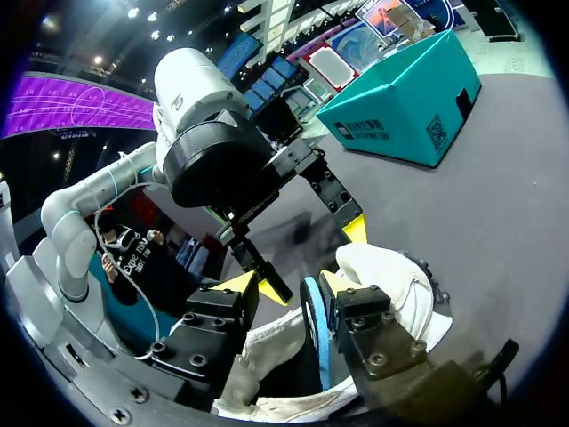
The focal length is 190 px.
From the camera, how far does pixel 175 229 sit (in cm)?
483.9

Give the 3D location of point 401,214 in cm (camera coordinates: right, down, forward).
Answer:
(15.6, 1.4, 22.8)

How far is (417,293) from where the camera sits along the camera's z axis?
0.265 ft

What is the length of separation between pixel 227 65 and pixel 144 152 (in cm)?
719.5

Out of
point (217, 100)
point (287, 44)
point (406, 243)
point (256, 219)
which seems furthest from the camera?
point (287, 44)

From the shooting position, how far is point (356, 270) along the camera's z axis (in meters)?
0.102

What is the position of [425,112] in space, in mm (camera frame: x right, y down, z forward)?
(187, -126, 185)

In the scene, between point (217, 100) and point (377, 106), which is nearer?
point (217, 100)

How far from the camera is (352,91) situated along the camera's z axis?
0.494 metres

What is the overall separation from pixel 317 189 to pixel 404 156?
0.231 metres

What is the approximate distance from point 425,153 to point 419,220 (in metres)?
0.102

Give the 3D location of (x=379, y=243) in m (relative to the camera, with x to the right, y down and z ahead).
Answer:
(0.122, 0.052, 0.230)

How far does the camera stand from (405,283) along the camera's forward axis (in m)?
0.085

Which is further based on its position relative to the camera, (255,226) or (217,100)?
(255,226)

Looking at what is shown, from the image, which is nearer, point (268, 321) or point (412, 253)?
point (412, 253)

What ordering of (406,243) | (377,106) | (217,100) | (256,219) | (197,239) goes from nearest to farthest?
(217,100), (406,243), (377,106), (256,219), (197,239)

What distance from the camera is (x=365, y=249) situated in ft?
0.348

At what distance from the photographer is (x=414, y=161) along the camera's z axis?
25.9cm

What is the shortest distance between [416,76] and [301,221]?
38.4 cm

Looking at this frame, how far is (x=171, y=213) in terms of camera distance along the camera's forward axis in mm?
4624

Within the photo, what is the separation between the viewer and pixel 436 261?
145 millimetres

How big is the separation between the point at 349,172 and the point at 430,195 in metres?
0.246
